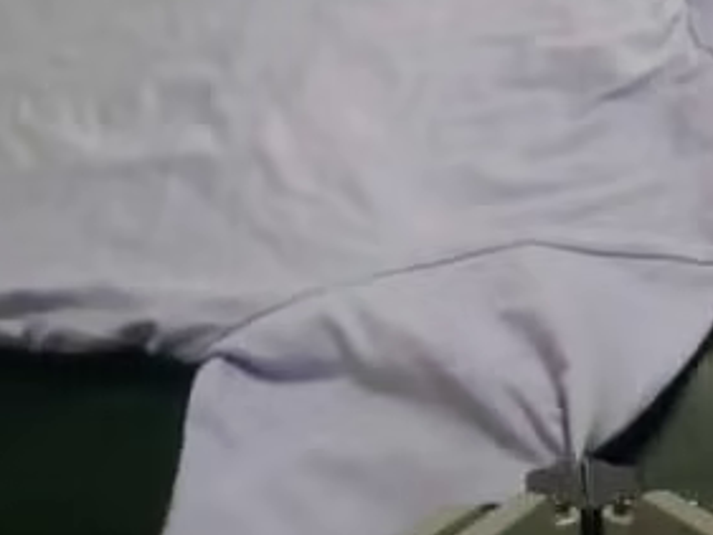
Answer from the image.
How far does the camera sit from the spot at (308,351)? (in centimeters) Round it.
approximately 29 centimetres
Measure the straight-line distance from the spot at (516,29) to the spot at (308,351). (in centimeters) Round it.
approximately 19 centimetres
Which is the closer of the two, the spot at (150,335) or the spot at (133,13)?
the spot at (150,335)
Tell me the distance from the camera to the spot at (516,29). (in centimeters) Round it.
approximately 38 centimetres
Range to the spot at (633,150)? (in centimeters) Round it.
approximately 32 centimetres
